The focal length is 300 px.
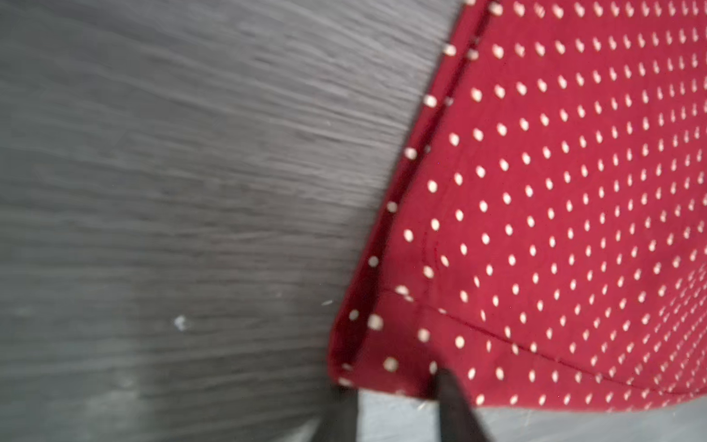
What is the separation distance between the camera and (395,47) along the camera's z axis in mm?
89

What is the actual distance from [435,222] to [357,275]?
3.0 centimetres

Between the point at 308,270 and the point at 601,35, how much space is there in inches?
5.55

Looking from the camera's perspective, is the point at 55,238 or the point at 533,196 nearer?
the point at 55,238

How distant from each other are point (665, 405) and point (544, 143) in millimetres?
204

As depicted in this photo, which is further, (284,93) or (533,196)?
(533,196)

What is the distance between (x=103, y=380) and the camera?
0.259 feet

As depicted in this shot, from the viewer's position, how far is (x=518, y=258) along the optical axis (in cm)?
11.2

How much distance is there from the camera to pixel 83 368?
7.7cm

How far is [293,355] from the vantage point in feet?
0.302

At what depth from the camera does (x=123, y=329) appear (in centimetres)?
7.8

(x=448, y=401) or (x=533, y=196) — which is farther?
(x=533, y=196)

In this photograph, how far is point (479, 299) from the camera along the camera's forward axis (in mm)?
107

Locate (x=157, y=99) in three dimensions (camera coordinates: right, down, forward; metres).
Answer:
(-0.043, -0.026, 0.074)

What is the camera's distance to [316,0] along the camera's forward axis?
81 millimetres

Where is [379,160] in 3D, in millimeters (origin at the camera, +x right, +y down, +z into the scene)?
(9, -18, 92)

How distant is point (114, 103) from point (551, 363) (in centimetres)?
17.2

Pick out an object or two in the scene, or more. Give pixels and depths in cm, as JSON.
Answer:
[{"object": "red skirt", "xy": [607, 193], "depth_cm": 12.2}]
